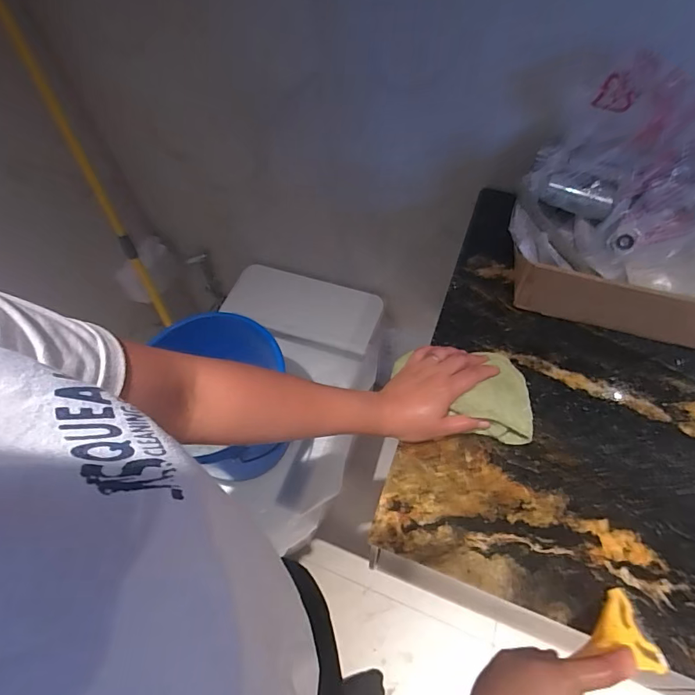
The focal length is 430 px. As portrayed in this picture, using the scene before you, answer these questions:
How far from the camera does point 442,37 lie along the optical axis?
48.6 centimetres

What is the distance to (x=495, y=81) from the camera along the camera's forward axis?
549 mm

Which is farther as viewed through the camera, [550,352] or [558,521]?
[550,352]

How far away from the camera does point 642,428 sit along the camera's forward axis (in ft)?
1.597

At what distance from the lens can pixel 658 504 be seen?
447mm

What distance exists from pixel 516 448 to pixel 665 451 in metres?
0.159

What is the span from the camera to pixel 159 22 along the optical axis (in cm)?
68.1

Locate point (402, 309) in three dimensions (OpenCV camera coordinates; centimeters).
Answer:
(13.5, -9.7, 105.1)

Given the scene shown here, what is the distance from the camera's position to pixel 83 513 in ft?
0.588

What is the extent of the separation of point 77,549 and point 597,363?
21.61 inches

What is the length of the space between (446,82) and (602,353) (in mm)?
414

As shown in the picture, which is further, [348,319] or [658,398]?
[348,319]

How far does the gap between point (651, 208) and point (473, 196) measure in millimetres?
290

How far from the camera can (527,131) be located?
59.7 cm

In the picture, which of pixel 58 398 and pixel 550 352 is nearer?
pixel 58 398

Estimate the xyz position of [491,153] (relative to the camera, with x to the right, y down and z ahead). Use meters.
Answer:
(0.233, -0.314, 0.672)

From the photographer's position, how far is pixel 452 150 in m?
0.685

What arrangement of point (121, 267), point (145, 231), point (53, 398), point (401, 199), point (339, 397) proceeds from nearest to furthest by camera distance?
point (53, 398) → point (339, 397) → point (401, 199) → point (121, 267) → point (145, 231)

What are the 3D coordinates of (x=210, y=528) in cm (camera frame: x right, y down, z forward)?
(-7.2, 9.4, 23.2)

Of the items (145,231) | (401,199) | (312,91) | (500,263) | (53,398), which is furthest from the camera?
(145,231)

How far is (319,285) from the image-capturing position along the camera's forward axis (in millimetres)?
1062

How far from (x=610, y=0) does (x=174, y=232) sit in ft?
3.253

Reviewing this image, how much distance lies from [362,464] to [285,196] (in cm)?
78.1
